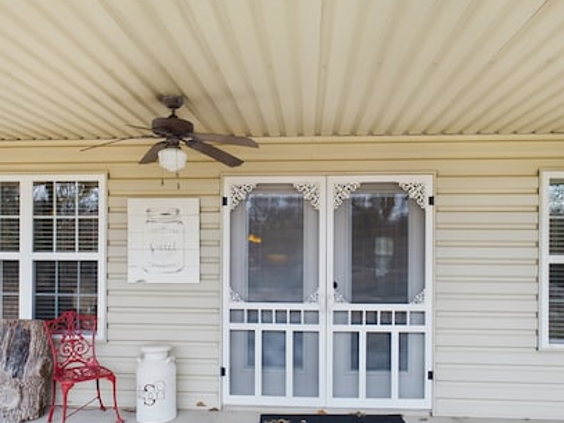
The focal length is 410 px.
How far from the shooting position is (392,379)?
3637 mm

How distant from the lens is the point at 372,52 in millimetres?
2373

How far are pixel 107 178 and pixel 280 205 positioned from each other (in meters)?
1.68

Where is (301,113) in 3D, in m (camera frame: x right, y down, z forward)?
(0.15, -0.76, 3.31)

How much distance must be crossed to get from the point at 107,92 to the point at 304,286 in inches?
89.3

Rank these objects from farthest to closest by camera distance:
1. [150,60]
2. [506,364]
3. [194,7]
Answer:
[506,364] > [150,60] > [194,7]

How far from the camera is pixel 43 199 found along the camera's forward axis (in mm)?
3974

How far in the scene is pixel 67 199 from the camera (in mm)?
3971

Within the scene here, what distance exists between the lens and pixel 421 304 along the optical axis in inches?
146

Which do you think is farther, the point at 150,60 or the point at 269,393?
the point at 269,393

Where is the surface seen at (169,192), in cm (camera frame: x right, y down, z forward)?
(-107, -17, 390)

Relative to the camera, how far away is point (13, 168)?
3.98 meters

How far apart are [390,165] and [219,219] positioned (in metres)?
1.66

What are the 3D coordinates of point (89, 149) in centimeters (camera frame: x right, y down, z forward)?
(-170, -53, 365)

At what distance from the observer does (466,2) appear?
1.94 metres

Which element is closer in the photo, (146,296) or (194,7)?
(194,7)

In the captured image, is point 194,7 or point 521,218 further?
point 521,218

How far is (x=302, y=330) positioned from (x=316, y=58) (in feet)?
7.74

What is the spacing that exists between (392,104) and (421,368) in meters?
2.34

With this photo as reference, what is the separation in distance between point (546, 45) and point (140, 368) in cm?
363

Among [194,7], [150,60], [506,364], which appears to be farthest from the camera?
[506,364]

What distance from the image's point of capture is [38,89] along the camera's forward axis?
288cm

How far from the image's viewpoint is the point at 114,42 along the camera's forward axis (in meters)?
2.28
